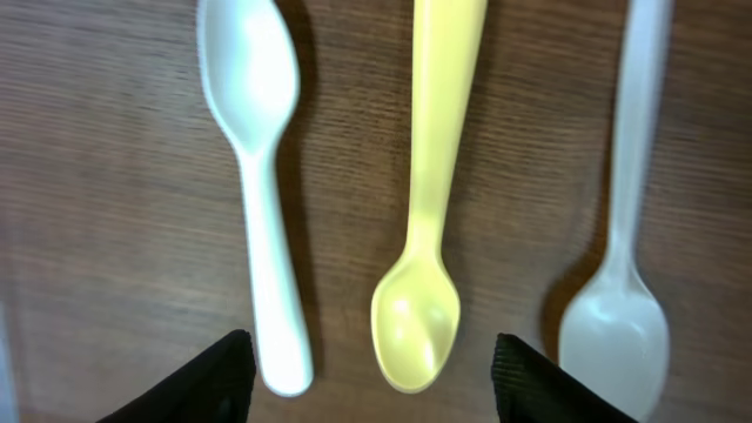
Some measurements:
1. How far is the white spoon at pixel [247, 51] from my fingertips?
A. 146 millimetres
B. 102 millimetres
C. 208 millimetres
B. 102 millimetres
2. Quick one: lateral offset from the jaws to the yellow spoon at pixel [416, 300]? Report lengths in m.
right by 0.016 metres
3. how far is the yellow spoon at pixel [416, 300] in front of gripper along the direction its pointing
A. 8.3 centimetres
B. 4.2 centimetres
B. 4.2 centimetres
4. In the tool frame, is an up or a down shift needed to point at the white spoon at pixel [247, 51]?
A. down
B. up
B. up
